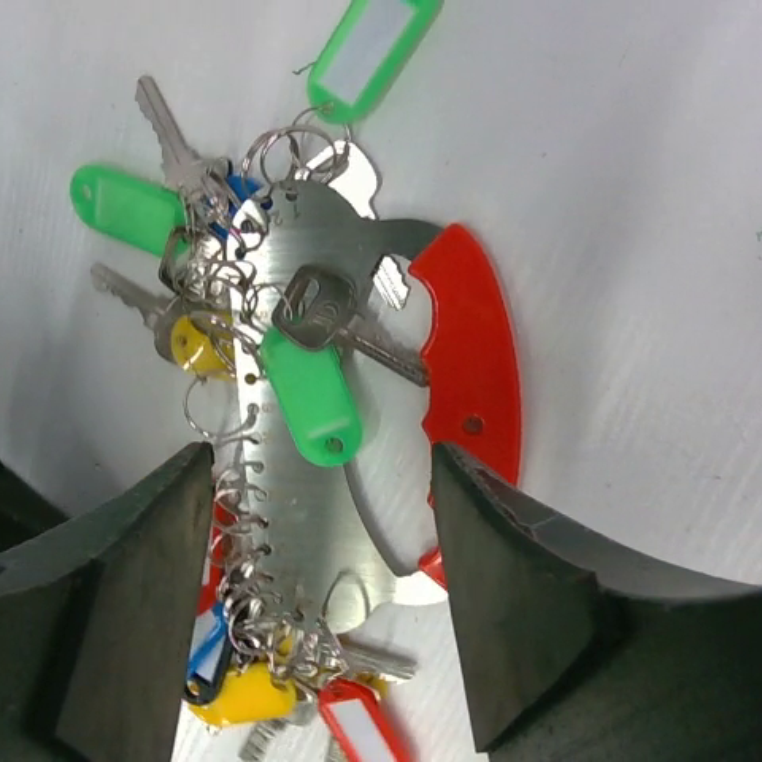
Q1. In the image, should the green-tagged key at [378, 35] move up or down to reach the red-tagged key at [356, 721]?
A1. down

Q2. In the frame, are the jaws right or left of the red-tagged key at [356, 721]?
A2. left

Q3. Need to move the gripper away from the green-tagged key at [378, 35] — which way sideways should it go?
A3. left

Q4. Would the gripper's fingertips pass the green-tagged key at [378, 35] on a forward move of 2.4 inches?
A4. no

